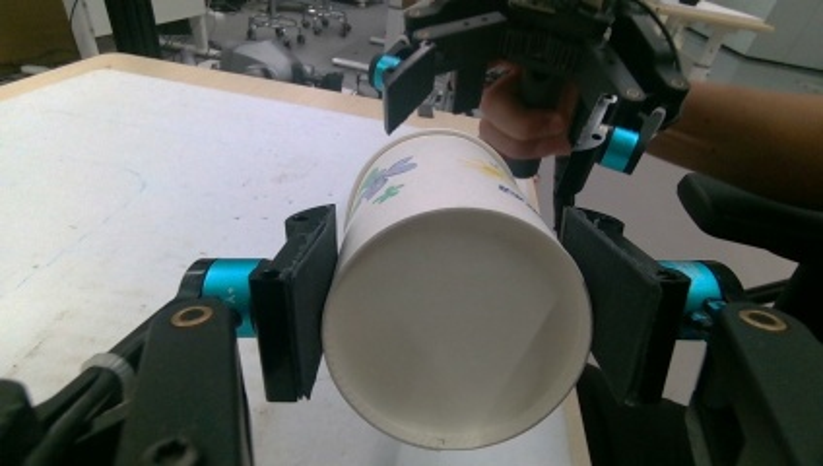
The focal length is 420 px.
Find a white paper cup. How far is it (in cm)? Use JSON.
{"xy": [459, 317], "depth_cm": 8.2}
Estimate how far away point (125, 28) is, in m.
1.12
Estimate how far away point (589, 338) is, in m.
0.08
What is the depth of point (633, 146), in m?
0.15
